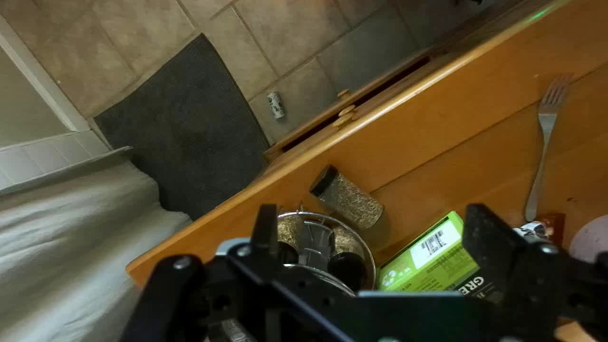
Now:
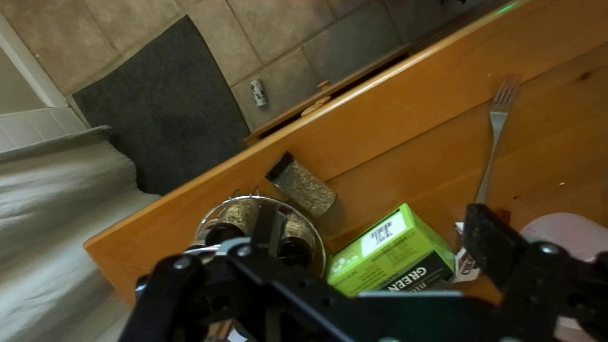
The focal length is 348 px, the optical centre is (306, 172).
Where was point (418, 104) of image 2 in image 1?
[463, 109]
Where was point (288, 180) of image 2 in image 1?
[333, 194]
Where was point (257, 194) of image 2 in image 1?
[301, 210]
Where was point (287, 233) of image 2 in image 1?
[338, 249]
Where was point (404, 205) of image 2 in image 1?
[453, 213]
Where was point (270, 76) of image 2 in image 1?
[287, 88]
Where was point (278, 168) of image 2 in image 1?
[324, 183]
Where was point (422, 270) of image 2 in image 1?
[480, 279]
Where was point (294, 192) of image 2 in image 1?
[339, 205]
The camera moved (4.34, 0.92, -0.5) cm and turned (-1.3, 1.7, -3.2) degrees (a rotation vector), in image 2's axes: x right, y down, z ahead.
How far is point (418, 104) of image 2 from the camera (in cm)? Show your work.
Match in image 1: (463, 109)
Lens distortion: small
With the camera's turn undone = (463, 109) rotated by (1.3, -1.7, 3.2) degrees = (455, 110)
Disparity in x = 455 - 418 = 37 px
Pixels from centre = 455 - 306 = 149 px
Depth = (focal length * move right - pixels from centre * move ahead) / disparity = (348 * 4.34 - 149 * (-0.5)) / 37 = (1510.32 - (-74.5)) / 37 = 1584.82 / 37 = 42.8 cm
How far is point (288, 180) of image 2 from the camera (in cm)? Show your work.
Match in image 1: (333, 194)
Lens distortion: small
With the camera's turn undone = (333, 194) rotated by (1.3, -1.7, 3.2) degrees = (322, 187)
Disparity in x = 322 - 288 = 34 px
Pixels from centre = 322 - 306 = 16 px
Depth = (focal length * move right - pixels from centre * move ahead) / disparity = (348 * 4.34 - 16 * (-0.5)) / 34 = (1510.32 - (-8)) / 34 = 1518.32 / 34 = 44.7 cm
